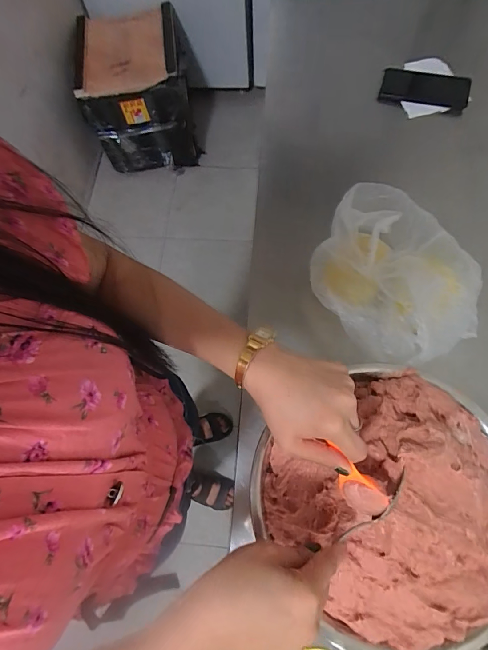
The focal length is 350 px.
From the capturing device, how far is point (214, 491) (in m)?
1.150

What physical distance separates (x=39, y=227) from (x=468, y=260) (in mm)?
459

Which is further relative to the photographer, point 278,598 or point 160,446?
point 160,446

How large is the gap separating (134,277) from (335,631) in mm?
405

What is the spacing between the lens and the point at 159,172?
1.640 meters

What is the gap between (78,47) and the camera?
1424 millimetres

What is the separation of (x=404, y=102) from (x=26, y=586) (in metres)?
0.875

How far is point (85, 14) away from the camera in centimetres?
142.7

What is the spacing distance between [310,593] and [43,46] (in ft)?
5.964

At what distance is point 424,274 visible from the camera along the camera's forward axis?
0.434m

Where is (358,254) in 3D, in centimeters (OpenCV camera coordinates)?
(16.0, -9.8, 49.9)

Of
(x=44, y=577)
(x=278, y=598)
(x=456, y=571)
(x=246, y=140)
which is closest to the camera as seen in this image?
(x=44, y=577)

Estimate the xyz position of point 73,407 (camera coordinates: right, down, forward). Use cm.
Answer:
(-10.1, 4.9, 20.6)

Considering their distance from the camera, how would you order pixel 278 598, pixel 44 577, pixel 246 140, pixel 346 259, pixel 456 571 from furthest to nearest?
pixel 246 140 → pixel 346 259 → pixel 456 571 → pixel 278 598 → pixel 44 577

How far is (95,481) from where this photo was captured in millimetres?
231

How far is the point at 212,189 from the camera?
1668 mm

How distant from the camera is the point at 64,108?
139.5cm

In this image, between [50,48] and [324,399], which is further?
[50,48]

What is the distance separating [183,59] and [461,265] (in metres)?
1.661

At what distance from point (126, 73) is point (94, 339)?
1.501 meters

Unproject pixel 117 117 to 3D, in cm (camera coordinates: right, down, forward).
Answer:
(-49.7, -81.3, 140.5)

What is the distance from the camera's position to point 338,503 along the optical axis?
1.137 feet
